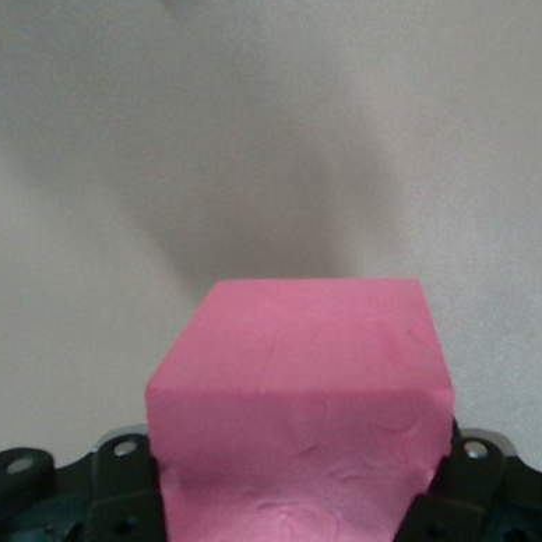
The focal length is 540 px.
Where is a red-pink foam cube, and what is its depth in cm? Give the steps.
Pixel: (302, 396)
Edge pixels: (148, 410), (453, 410)
Size in pixels = 453 - 148 = 305 px
Physical size ≈ 5.9 cm
Distance from the camera = focal length · physical size / size in pixels = 540 · 5.9 / 305 = 10.4 cm
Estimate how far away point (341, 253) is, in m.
0.226
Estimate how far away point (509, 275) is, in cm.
22.7
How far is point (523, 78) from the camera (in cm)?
21.5
